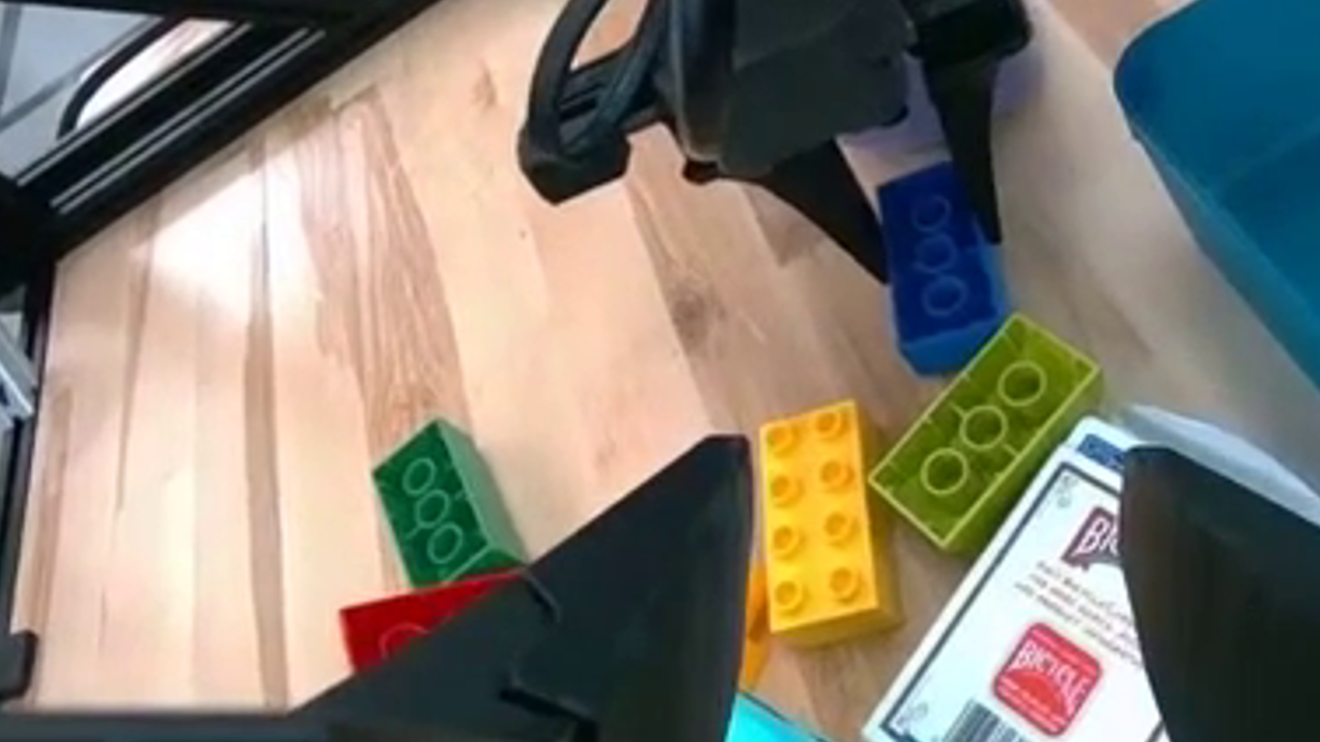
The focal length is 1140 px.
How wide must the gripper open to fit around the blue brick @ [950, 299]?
3.4 centimeters
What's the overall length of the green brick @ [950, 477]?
6.4 centimeters
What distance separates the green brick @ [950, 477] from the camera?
31.6 centimeters
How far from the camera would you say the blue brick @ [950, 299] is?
34.3 centimeters
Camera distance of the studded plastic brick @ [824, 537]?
31.4 centimeters
